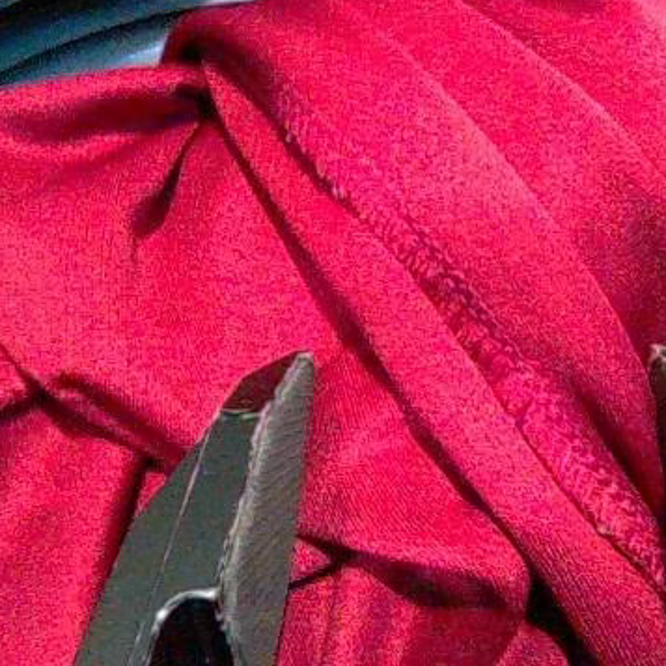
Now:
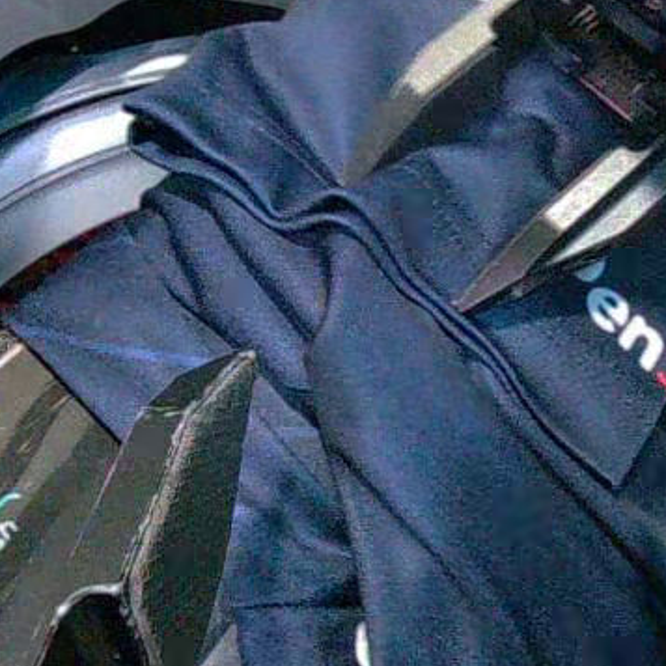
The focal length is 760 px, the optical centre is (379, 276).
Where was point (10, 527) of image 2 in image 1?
hidden
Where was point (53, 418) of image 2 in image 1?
hidden
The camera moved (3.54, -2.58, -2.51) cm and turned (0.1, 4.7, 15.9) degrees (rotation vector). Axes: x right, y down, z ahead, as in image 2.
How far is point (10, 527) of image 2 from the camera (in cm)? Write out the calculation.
In image 1: hidden, so can't triangulate
Estimated depth ≈ 15.5 cm
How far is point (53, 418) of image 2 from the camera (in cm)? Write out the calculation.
In image 1: hidden, so can't triangulate
Estimated depth ≈ 16.7 cm
